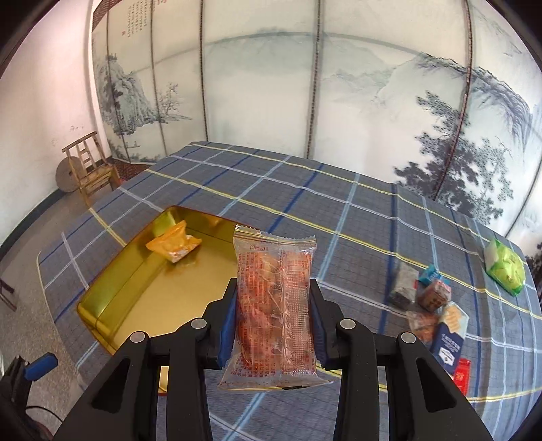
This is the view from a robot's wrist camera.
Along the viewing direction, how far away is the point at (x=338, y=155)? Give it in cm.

~69.6 centimetres

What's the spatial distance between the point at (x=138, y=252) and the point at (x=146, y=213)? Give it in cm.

~14.9 centimetres

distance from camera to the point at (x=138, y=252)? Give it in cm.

~27.6 centimetres

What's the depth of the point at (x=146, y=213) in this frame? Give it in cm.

~39.1 centimetres

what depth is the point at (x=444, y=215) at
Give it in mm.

~422 millimetres

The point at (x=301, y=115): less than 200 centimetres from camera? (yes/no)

Yes

